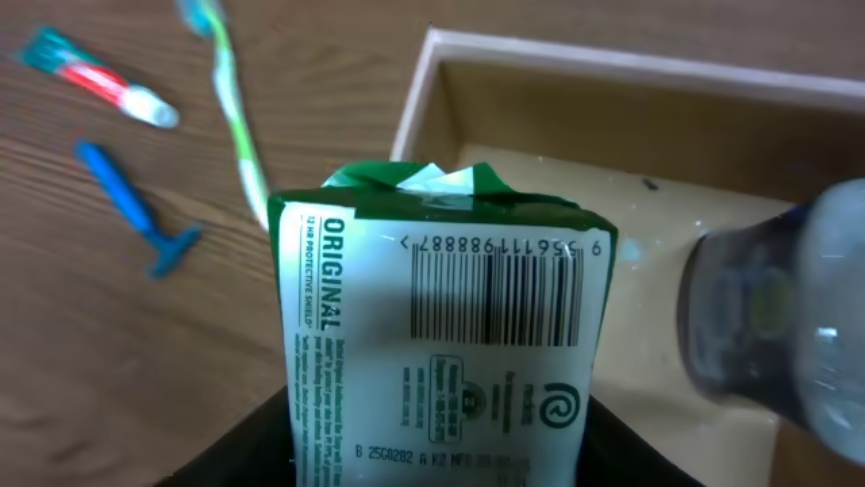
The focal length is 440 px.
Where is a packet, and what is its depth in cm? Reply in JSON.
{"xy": [446, 269], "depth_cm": 6.8}
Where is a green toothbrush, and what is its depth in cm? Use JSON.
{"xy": [208, 25], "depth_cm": 30.3}
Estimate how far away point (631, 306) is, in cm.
23.0
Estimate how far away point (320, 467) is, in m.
0.07
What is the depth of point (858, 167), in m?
0.17
